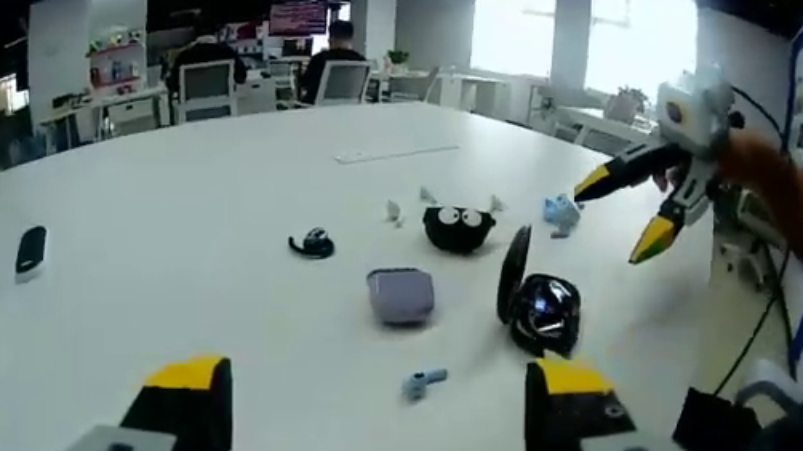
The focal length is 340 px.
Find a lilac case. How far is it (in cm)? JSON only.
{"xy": [400, 293], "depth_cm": 23.8}
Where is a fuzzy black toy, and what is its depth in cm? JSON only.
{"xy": [458, 227], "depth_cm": 32.8}
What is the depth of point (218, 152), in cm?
62.4
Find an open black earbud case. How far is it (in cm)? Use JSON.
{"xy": [541, 306], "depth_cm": 23.3}
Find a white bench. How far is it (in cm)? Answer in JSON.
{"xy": [179, 202], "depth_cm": 41.0}
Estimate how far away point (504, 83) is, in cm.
454.3
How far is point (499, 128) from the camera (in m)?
0.959
